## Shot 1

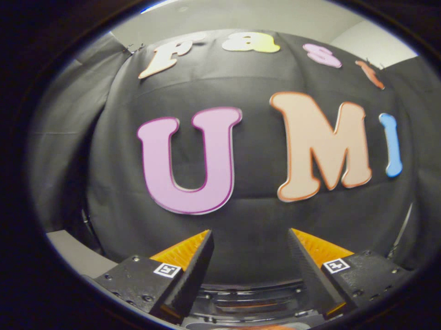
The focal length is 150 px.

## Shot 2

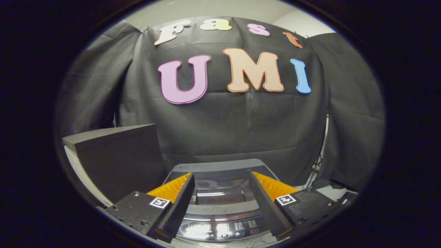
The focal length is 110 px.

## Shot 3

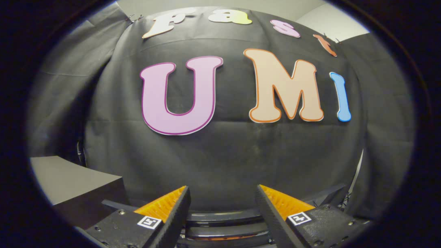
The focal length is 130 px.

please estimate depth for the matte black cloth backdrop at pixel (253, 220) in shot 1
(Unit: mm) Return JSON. {"answer_mm": 338}
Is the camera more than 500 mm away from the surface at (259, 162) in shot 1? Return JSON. {"answer": false}
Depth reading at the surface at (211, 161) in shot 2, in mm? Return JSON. {"answer_mm": 623}
